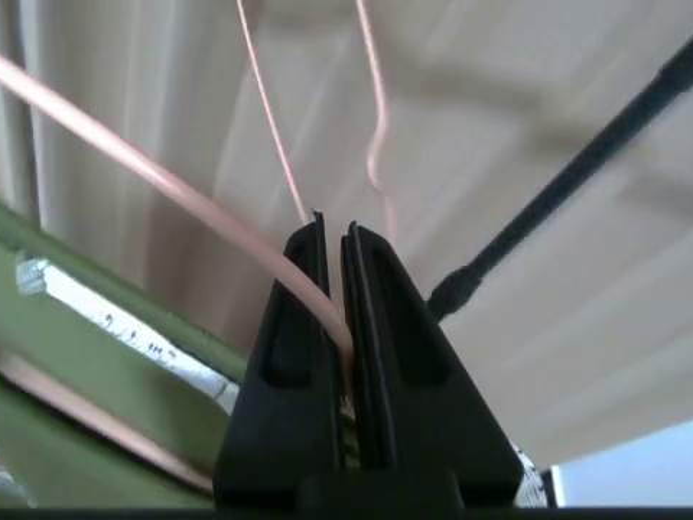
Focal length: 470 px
- Tell me if pixel (276, 192) is beyond 1100 millimetres from the camera. Reply YES or NO.
- NO
- So how far away from us is pixel (583, 98) in this picture?
- 629 millimetres
- What is the depth value of pixel (622, 460)?
- 1075 millimetres
- Estimate the camera's range to pixel (595, 367).
- 952 millimetres
